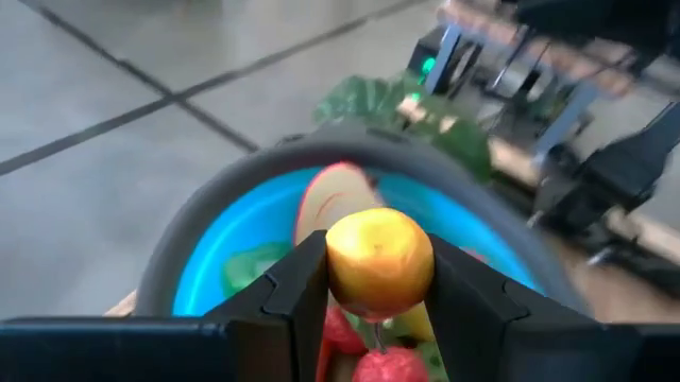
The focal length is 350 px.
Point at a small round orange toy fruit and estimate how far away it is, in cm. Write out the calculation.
Location: (380, 256)
Edge pixels: (375, 208), (386, 318)
Size in pixels = sqrt((386 - 375)**2 + (318 - 208)**2) = 111 px
Physical size ~ 2.9 cm
Distance from the camera = focal length * physical size / size in pixels = 350 * 2.9 / 111 = 9.1 cm
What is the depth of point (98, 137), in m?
1.614
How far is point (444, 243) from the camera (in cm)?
9.6
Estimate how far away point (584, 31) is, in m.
0.154
